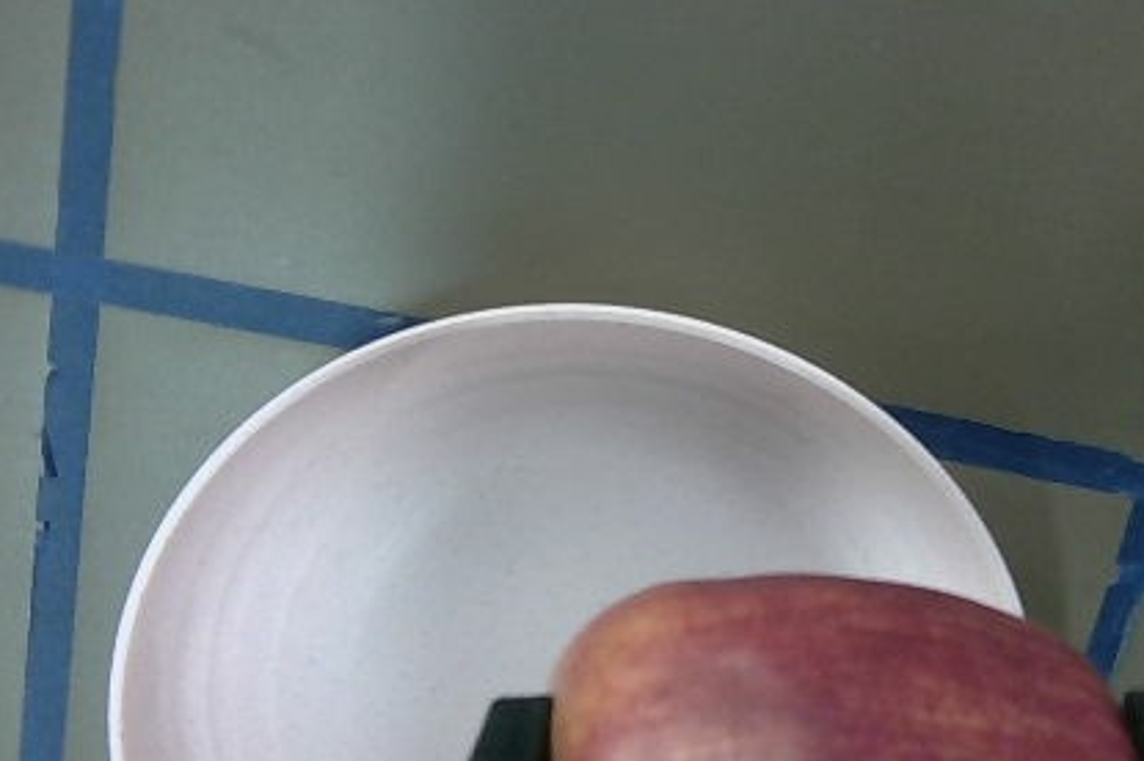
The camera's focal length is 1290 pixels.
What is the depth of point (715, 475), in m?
0.28
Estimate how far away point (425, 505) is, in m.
0.28
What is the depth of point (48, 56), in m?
0.26
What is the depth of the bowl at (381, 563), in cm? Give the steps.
Actual size ≈ 17.0 cm
Opposite edges: (112, 726), (871, 403)
Size in pixels = √((871 - 112)² + (726 - 403)²) = 825 px
Depth = focal length × actual size / size in pixels = 1290 × 17.0 / 825 = 26.6 cm
